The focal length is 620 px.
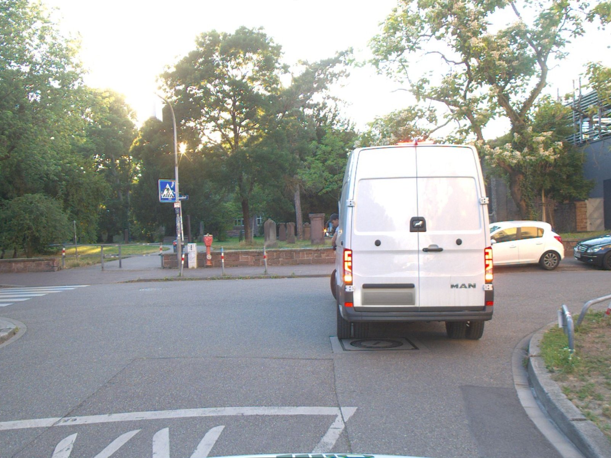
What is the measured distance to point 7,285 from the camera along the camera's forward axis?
2160cm

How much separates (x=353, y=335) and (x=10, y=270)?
20.5m

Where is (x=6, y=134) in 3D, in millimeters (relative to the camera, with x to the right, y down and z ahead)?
(-15377, -4632, 31367)

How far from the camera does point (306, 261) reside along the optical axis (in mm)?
24260

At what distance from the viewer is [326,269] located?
22.1 m

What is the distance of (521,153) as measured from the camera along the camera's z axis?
22.9 m

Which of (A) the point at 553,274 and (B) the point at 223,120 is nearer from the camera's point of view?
(A) the point at 553,274

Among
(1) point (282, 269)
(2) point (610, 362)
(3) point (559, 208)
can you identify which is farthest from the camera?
(3) point (559, 208)

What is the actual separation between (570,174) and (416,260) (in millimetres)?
29823

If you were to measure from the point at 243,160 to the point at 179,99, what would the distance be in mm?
5546

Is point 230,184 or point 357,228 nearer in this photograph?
point 357,228

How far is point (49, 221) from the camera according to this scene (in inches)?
1030

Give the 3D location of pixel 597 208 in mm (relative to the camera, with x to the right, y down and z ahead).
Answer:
(16910, -1158, 36110)

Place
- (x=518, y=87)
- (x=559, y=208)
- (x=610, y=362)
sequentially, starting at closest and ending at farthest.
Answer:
(x=610, y=362) → (x=518, y=87) → (x=559, y=208)

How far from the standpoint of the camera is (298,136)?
153 feet

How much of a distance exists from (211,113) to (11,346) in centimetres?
3222

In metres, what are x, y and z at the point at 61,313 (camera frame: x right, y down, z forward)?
(-5.21, 1.73, 13.07)

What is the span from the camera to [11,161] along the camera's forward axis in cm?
3242

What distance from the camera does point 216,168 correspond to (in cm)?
4142

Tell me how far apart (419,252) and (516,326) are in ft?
10.1

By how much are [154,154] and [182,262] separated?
19903 millimetres

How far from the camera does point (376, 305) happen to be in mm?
7776

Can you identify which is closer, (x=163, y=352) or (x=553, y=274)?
(x=163, y=352)
